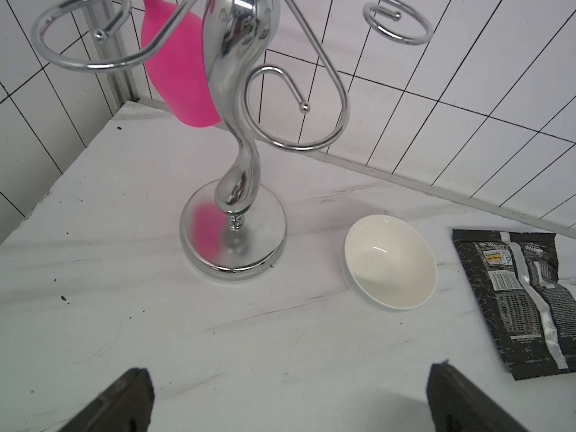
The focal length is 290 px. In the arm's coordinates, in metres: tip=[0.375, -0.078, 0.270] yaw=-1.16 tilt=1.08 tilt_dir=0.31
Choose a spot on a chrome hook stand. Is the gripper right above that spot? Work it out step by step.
Chrome hook stand: pixel (234, 221)
Where the gripper would land: (237, 410)
Offset right in the picture ≈ -0.023 m
Offset up in the picture ≈ 0.195 m
Picture right, in the arm's axes = (cos(yaw), sin(yaw)) = (cos(-1.16), sin(-1.16)) = (0.399, -0.917)
Picture up, in the arm's axes = (-sin(yaw), cos(yaw)) = (0.917, 0.399)
Move = offset right · picture right + offset up · picture up = -0.023 · (0.399, -0.917) + 0.195 · (0.917, 0.399) = (0.170, 0.099) m
Target = tip + move = (0.375, -0.078) + (0.170, 0.099) = (0.545, 0.021) m
Length of the move = √(0.170² + 0.099²) = 0.197 m
Lined up (within 0.02 m)? 0.197 ≥ 0.02, so no
